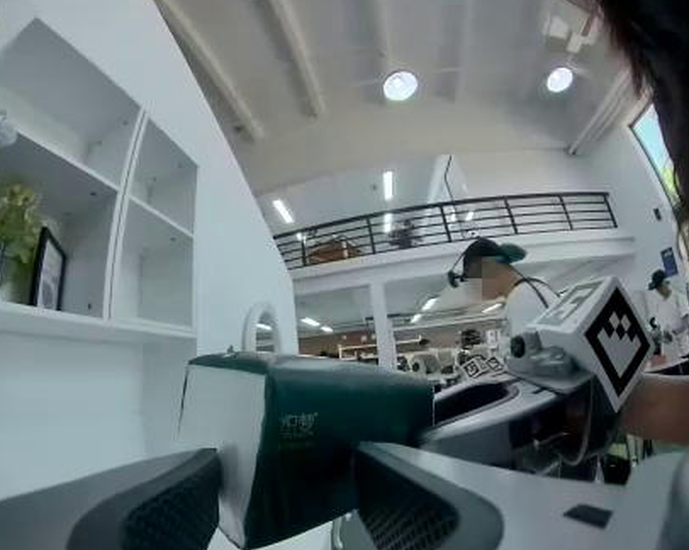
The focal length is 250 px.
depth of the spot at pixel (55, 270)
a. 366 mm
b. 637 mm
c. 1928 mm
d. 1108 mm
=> a
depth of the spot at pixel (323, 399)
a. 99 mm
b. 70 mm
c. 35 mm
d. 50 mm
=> a
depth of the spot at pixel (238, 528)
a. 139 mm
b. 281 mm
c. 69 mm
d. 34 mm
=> c
